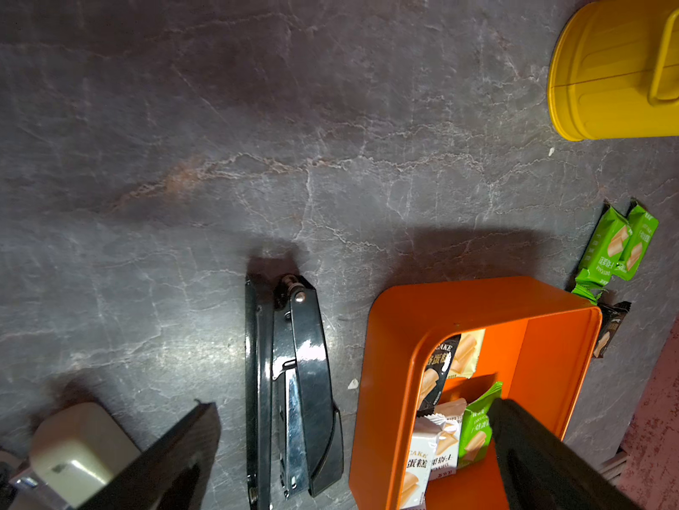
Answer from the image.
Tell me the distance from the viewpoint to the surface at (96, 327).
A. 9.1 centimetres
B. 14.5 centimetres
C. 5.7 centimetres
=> B
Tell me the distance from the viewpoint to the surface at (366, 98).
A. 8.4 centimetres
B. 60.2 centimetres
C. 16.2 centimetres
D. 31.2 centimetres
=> C
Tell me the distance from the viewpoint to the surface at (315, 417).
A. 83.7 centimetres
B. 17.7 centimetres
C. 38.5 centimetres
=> B
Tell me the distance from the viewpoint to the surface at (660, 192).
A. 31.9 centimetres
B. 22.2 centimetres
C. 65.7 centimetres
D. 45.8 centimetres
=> A
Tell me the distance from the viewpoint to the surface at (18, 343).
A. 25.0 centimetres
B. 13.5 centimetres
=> B
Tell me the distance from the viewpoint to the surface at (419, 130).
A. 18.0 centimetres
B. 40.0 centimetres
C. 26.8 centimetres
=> A
